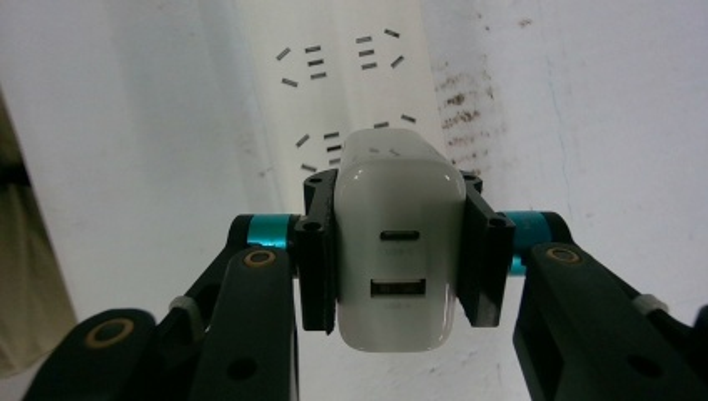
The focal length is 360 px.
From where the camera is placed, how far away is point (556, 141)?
22.0 cm

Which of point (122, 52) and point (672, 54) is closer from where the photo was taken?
point (122, 52)

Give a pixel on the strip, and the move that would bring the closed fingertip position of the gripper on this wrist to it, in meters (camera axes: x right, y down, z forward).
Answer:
(343, 92), offset (-0.014, -0.059, 0.064)

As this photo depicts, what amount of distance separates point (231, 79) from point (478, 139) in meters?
0.145

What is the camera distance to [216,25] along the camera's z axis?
0.194m

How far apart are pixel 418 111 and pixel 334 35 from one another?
0.054 metres

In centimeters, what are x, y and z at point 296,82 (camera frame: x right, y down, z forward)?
(-2.7, -5.6, 17.4)

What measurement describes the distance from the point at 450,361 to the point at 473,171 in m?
0.121

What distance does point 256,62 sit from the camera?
0.564 feet

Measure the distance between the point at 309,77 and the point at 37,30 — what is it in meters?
0.145

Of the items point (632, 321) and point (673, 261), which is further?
point (673, 261)

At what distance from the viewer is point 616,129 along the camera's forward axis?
223mm

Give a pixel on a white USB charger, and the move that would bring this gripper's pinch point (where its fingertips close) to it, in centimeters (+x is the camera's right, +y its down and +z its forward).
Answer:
[399,251], offset (0.2, 0.6, -2.4)

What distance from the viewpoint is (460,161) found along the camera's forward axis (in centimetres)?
21.5

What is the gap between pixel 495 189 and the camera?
0.219 metres

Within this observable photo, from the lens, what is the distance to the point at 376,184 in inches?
3.30

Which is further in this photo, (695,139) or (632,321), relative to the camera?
(695,139)

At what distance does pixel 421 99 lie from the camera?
0.592ft

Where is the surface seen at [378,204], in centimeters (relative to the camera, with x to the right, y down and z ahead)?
(0.6, 0.1, 8.5)
